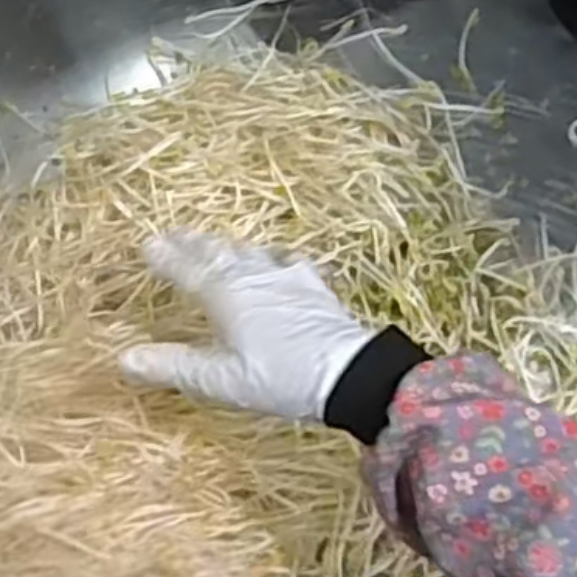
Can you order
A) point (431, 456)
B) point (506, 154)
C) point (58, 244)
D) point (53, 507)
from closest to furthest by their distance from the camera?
1. point (431, 456)
2. point (53, 507)
3. point (58, 244)
4. point (506, 154)

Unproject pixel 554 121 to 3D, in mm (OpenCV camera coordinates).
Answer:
(201, -128, 721)

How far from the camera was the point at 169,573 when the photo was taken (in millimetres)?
545

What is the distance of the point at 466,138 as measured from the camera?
70.4 cm

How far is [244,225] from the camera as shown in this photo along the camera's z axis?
0.633 meters

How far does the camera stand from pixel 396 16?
73.3 cm

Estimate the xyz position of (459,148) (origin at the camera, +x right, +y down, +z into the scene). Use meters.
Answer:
(0.126, -0.106, 0.701)

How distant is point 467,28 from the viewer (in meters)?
0.733

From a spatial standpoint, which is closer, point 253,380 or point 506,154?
point 253,380

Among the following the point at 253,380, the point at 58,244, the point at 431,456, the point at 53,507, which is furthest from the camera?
the point at 58,244

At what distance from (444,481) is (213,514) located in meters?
0.199

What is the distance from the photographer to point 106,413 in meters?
0.549

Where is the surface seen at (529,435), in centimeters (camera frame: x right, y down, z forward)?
(10.2, 6.2, 41.1)

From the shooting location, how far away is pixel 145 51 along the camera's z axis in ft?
2.241

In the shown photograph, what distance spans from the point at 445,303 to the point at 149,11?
1.031ft

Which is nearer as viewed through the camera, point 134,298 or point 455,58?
point 134,298

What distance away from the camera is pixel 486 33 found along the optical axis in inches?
28.94

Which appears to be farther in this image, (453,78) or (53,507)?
(453,78)

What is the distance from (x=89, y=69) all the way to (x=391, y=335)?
0.344 meters

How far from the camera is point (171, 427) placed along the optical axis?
1.853 feet

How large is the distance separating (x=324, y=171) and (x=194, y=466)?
0.220 m

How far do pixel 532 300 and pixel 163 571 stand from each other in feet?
1.013

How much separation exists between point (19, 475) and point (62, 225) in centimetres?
17.1
